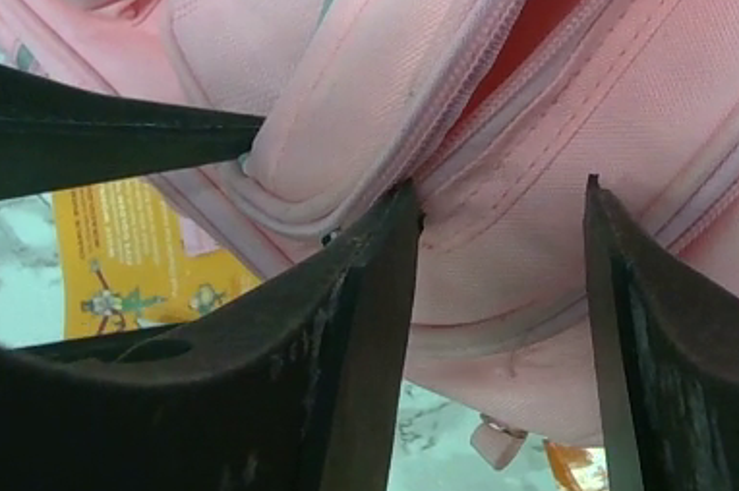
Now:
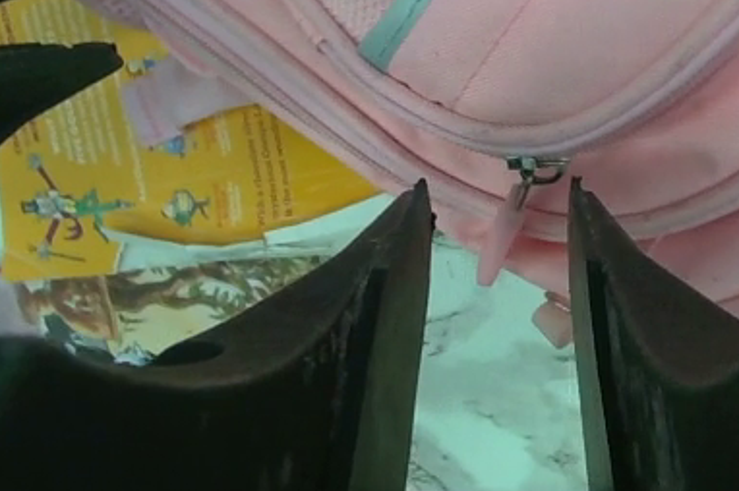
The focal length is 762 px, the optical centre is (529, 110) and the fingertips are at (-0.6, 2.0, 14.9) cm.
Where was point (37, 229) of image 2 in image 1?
[91, 324]
